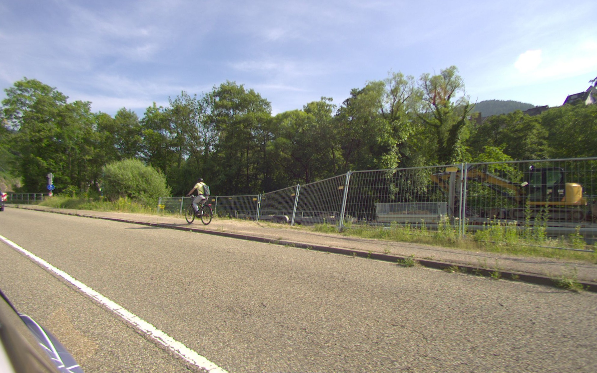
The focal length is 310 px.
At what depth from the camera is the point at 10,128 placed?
148 feet

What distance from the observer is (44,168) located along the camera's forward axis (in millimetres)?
38636

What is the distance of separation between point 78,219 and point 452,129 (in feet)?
83.2

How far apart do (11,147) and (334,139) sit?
42.1 m

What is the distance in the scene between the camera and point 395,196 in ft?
79.3

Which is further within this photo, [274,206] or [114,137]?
[114,137]

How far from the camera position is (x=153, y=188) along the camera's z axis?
25.0 m

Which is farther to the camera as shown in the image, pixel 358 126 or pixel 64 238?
pixel 358 126

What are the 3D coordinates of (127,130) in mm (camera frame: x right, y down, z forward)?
(-21857, -6992, 40696)

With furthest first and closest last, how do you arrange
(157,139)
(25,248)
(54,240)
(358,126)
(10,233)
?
(157,139), (358,126), (10,233), (54,240), (25,248)

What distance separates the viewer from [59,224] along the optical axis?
1408cm

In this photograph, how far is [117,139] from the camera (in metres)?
39.1

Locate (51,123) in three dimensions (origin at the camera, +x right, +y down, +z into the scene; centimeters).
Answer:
(-3333, -831, 4272)

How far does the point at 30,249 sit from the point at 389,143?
1976 cm

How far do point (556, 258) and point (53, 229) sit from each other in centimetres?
1595

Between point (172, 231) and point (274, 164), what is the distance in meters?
21.1

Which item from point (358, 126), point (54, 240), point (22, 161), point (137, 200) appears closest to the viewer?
point (54, 240)

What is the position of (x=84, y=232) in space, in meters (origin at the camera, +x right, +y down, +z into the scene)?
(-7.60, 1.67, 11.29)

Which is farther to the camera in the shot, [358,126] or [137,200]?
[137,200]

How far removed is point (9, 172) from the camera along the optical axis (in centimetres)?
4326

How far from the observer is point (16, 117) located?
47.2m

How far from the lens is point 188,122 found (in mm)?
35335

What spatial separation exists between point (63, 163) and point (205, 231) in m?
37.9
